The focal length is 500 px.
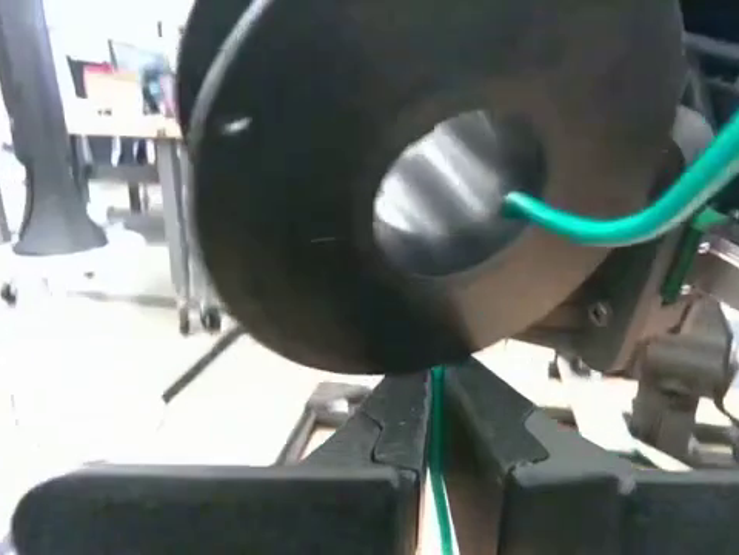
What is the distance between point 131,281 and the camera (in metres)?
3.089

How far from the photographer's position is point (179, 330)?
8.025 ft

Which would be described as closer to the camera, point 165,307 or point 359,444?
point 359,444

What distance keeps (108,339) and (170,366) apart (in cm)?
43.4

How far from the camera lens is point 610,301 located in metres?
0.112

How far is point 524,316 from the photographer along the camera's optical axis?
9.1 cm

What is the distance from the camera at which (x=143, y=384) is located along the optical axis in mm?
1983

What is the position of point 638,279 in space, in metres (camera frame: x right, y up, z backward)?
(0.057, 0.000, -0.103)

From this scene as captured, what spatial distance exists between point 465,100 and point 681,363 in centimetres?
49.6

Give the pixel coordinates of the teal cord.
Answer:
[434,472]

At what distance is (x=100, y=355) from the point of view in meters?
2.202

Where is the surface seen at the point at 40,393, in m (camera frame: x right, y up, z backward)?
(-1.254, -0.444, -1.933)

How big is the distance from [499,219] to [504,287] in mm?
11

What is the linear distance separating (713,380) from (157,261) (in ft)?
11.487

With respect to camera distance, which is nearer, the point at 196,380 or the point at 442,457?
the point at 442,457

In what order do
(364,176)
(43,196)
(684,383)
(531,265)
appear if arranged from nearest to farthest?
(364,176) → (531,265) → (684,383) → (43,196)

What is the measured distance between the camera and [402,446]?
0.062 metres

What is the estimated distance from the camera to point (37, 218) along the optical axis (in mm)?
1453
